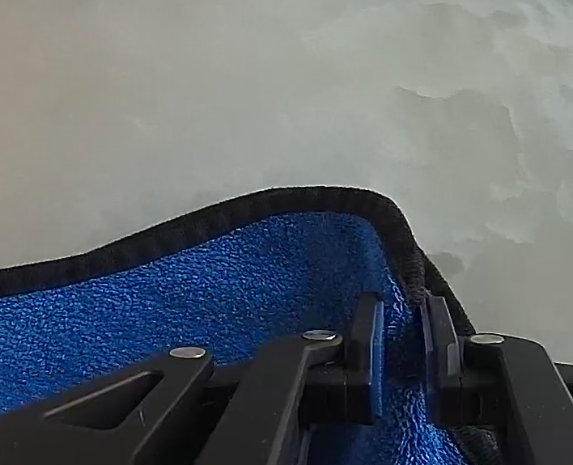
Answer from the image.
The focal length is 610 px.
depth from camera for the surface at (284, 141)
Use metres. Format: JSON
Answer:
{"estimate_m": 0.23}
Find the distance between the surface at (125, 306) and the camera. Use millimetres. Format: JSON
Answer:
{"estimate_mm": 181}
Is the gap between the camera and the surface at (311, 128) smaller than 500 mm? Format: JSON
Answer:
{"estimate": true}
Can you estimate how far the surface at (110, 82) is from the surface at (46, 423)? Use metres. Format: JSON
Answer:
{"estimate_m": 0.21}
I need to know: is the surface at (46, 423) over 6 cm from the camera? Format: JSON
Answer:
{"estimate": true}
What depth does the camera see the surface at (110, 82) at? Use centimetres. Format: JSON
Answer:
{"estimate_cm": 26}
